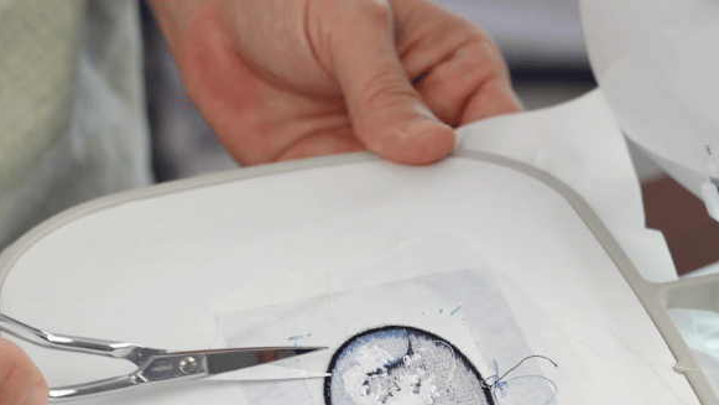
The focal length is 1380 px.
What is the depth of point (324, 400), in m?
0.38
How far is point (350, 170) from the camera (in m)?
0.45
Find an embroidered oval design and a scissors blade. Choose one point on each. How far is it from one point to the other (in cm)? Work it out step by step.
Embroidered oval design: at (410, 404), depth ≈ 38.5 cm
Scissors blade: at (212, 363), depth ≈ 38.4 cm
Difference in the image plane ≈ 5.6 cm
Depth difference = 38.5 - 38.4 = 0.1 cm
Straight-line distance = sqrt(difference in the image plane^2 + depth difference^2) = sqrt(5.6^2 + 0.1^2) = 5.6 cm
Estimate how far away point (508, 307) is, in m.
0.41
